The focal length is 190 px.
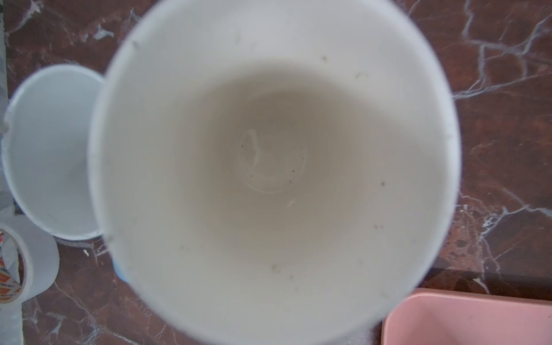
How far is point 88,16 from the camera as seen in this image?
0.678ft

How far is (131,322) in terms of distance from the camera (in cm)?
22.2

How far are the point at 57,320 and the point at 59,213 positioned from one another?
0.800 feet

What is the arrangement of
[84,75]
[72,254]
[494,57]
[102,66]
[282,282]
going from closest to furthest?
[282,282] < [84,75] < [494,57] < [102,66] < [72,254]

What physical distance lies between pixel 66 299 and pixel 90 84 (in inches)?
10.88

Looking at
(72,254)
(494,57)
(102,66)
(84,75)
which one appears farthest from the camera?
(72,254)

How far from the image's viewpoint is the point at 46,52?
0.709 feet

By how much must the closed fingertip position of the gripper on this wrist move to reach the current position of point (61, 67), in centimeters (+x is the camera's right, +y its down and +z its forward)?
(-10.5, -9.9, 0.1)

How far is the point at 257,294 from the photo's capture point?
6.2cm

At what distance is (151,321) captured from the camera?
0.218m

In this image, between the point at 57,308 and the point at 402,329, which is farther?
the point at 57,308

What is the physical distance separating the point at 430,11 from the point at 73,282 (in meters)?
0.452

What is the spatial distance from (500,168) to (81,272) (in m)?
0.438

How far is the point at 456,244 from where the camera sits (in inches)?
6.73

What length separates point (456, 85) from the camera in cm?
16.4

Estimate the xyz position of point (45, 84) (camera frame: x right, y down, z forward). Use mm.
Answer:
(-119, -43, 100)

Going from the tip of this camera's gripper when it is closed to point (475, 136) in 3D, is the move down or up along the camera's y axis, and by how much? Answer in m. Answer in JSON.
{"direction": "up", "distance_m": 0.079}

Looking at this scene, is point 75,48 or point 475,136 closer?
point 475,136

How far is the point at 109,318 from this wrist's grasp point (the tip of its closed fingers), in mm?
257

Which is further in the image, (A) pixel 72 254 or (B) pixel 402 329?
(A) pixel 72 254

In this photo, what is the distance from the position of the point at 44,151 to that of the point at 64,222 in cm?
4.3

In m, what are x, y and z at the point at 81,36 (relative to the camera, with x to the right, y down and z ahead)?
(-0.209, -0.137, 0.209)

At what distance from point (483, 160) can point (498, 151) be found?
0.49 inches

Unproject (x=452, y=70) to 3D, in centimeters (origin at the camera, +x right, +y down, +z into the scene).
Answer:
(15.0, -8.0, 16.3)

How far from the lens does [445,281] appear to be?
17.4 centimetres

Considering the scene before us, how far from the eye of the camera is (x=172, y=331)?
0.706 ft

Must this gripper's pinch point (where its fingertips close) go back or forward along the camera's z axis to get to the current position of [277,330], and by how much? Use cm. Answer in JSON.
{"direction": "back", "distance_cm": 4.1}
